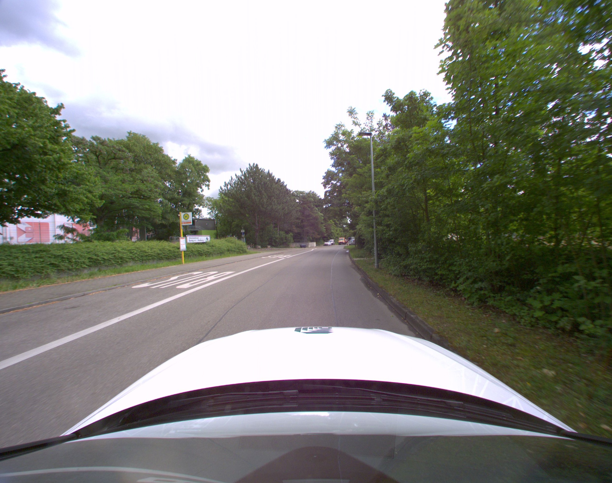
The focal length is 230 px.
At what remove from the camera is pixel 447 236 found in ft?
20.8

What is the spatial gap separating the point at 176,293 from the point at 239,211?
30.7 metres

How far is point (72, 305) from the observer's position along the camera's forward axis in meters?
5.61

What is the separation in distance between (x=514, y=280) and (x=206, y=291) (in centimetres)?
760

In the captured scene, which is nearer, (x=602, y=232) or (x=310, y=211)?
(x=602, y=232)

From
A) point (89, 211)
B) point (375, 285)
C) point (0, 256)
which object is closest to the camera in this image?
point (375, 285)

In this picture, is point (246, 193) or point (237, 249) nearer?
point (237, 249)

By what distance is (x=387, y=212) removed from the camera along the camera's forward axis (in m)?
8.34

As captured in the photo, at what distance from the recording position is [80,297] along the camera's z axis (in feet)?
21.2

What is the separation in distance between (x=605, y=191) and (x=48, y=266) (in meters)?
15.4

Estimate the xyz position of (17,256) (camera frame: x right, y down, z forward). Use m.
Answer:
(-10.72, 0.60, 8.40)

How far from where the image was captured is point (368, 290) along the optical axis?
22.3 ft

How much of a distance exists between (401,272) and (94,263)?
13639mm

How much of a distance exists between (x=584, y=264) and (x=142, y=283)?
11.4 metres

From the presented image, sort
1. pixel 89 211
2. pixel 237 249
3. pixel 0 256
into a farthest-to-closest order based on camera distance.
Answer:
pixel 237 249 → pixel 89 211 → pixel 0 256

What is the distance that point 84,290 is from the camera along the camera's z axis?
276 inches

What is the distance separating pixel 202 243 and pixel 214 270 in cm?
918

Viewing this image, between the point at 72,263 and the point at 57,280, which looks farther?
the point at 72,263

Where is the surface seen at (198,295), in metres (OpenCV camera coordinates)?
(-3.12, 1.52, 6.39)

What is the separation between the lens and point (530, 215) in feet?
12.1

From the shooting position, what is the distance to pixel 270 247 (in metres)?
41.9

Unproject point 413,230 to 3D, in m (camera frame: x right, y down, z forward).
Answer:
(3.19, -0.30, 7.09)

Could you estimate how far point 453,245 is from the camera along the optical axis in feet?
19.0
